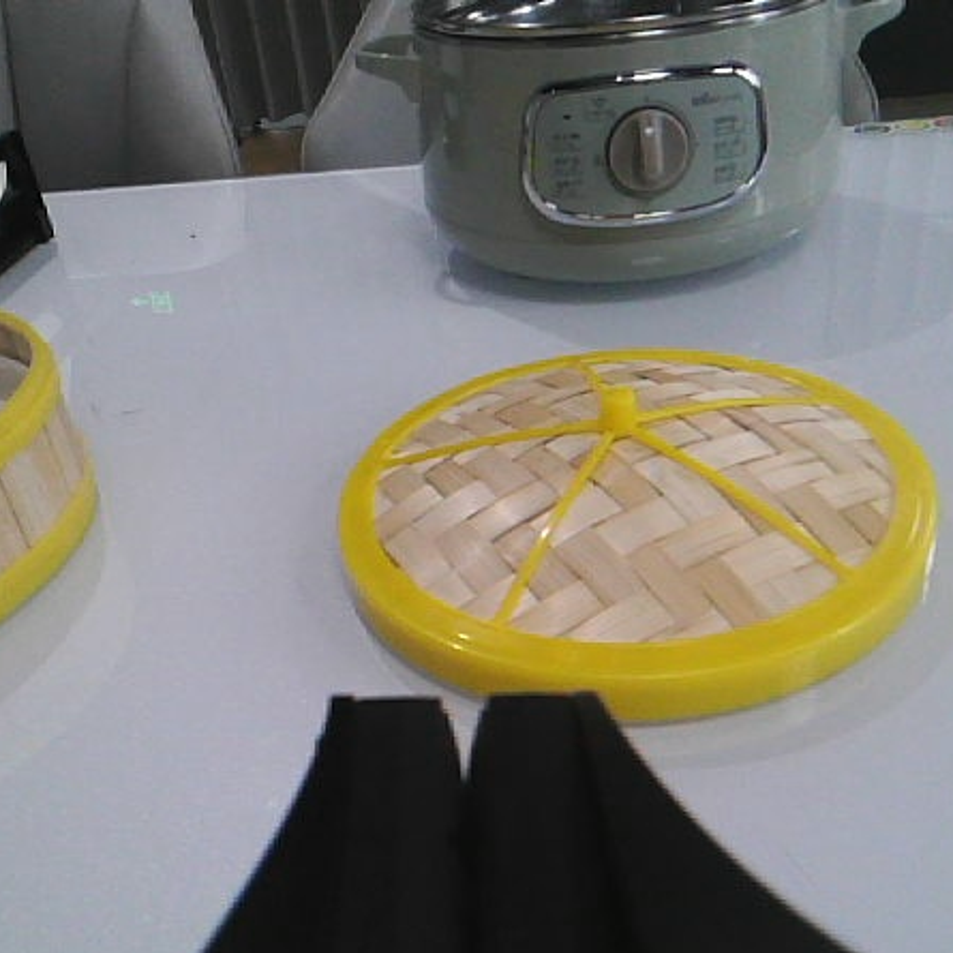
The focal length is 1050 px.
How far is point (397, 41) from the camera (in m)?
0.645
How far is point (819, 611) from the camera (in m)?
0.330
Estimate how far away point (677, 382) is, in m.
0.437
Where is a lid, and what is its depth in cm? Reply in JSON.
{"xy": [632, 525], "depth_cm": 35.7}
